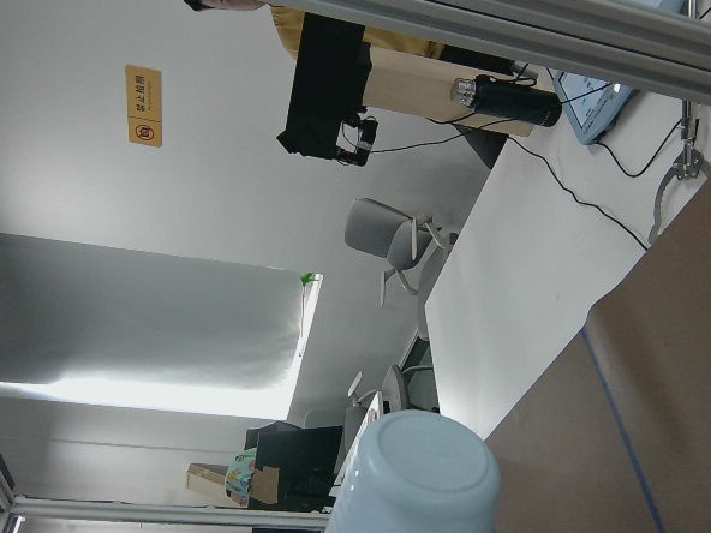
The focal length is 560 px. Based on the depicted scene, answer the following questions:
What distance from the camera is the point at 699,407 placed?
57.8 centimetres

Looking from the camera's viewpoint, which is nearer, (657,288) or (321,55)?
(657,288)

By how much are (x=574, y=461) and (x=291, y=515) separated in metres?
0.731

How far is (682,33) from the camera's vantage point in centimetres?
45.5

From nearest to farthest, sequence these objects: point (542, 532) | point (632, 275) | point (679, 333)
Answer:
1. point (679, 333)
2. point (632, 275)
3. point (542, 532)

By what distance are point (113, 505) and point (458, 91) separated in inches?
45.39

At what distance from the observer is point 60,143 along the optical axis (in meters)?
2.727

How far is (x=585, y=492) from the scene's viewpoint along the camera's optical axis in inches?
29.27

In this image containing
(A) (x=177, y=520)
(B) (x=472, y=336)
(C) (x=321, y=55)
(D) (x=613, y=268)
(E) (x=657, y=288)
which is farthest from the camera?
(B) (x=472, y=336)

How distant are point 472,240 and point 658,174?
69.0cm

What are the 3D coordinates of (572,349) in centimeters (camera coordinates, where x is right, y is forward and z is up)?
(32.1, 81.6, -12.4)

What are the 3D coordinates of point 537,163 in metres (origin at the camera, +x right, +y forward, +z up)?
(0.397, 1.206, 0.224)

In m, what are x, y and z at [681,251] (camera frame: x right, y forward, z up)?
(0.374, 0.629, 0.017)

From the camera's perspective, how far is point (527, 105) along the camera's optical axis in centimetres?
112.6

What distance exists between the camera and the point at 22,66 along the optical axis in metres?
2.453

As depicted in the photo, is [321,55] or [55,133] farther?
[55,133]

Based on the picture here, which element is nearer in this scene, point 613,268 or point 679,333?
point 679,333

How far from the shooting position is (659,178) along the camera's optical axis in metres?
0.828

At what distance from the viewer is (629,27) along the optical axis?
0.450 meters

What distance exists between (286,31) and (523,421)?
1.223 meters

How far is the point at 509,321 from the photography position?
123.8 centimetres

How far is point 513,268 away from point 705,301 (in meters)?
0.665

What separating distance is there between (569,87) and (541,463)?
694mm
